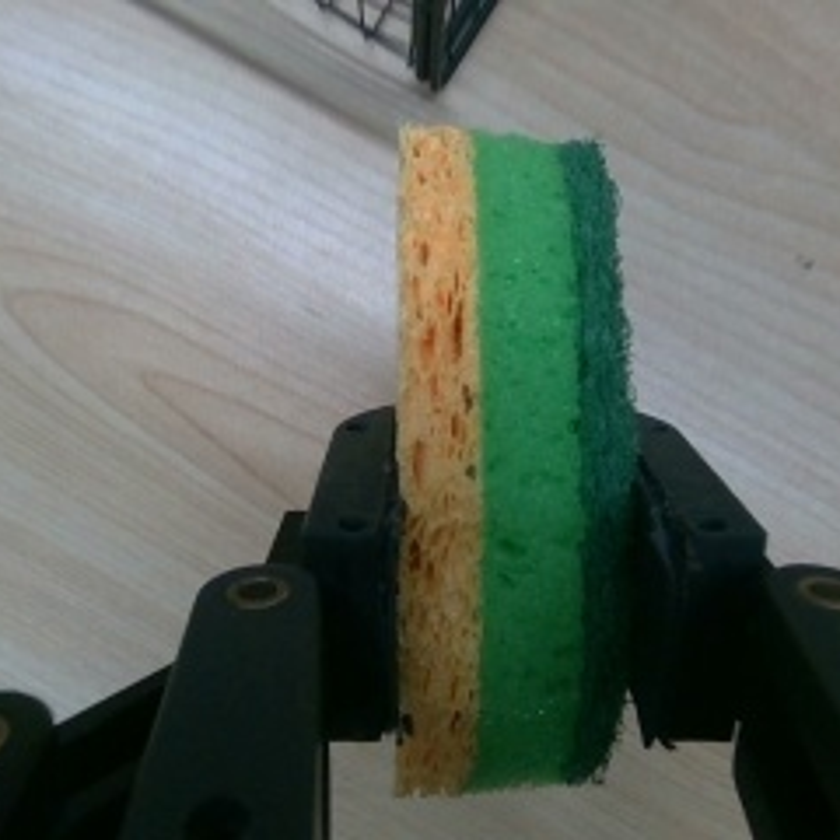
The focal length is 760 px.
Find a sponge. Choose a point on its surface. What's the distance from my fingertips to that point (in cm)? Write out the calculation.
Where the fingertips would meet: pixel (496, 463), depth: about 11.2 cm
Sponge: pixel (516, 449), depth: about 8.2 cm
Forward = object depth - fingertip depth = 8.2 - 11.2 = -3.0 cm
Right of the fingertips: about 0.0 cm
Down from the fingertips: about -0.3 cm
Straight-line distance = sqrt(forward^2 + right^2 + down^2) = sqrt((-3.0)^2 + 0.0^2 + (-0.3)^2) = 3.0 cm
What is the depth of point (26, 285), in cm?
18.4
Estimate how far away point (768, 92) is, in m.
0.191
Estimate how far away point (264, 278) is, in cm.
18.6
